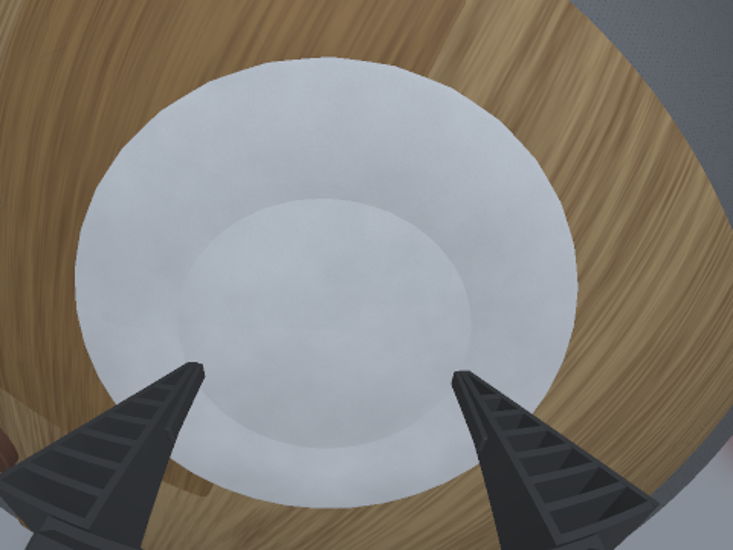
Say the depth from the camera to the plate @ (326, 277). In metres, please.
roughly 0.150 m

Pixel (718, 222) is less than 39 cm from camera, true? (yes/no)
yes

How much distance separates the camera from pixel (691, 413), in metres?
roughly 0.252 m

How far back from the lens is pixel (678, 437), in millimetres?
roughly 268 mm

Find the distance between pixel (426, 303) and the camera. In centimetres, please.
roughly 15.9 cm

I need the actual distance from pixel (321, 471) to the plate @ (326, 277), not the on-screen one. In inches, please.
roughly 5.0 in

